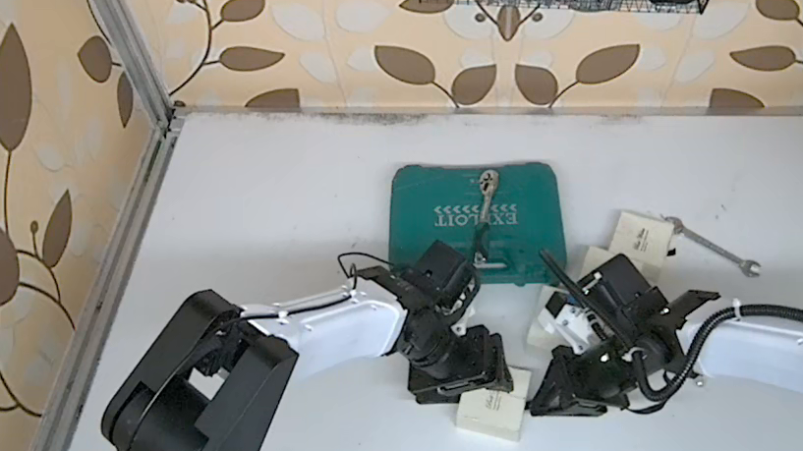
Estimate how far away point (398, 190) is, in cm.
106.3
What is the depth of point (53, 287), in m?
0.969
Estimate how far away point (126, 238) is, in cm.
113.0
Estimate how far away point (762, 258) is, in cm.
103.7
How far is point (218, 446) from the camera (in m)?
0.471
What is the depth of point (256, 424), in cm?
48.9
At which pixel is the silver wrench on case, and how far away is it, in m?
(487, 182), 1.048 m
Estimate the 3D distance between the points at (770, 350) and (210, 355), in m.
0.430
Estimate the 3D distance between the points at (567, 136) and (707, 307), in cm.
59.4
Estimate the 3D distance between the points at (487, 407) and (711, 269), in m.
0.393
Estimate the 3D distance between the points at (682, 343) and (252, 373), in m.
0.385
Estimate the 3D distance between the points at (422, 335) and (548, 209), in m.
0.404
